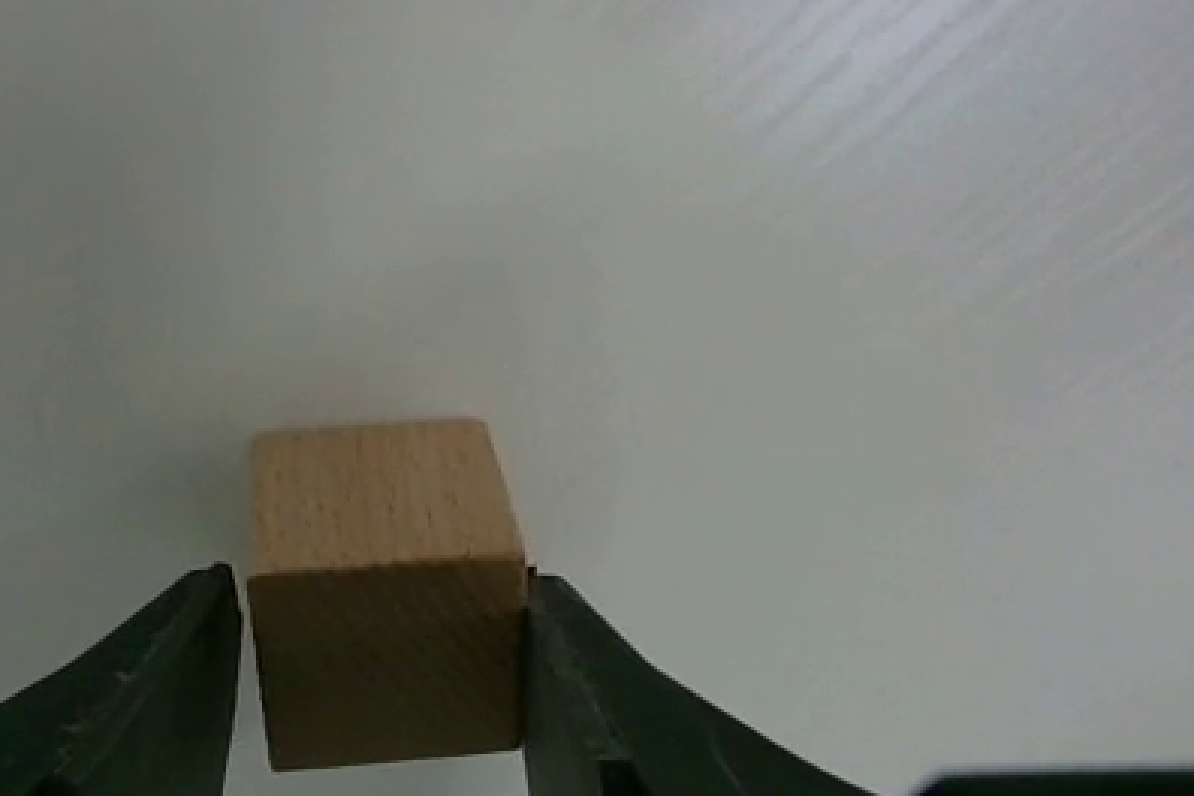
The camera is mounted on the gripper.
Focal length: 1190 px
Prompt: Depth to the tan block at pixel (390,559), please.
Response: ~12.8 cm.

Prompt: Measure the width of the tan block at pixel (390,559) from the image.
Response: ~3.0 cm.

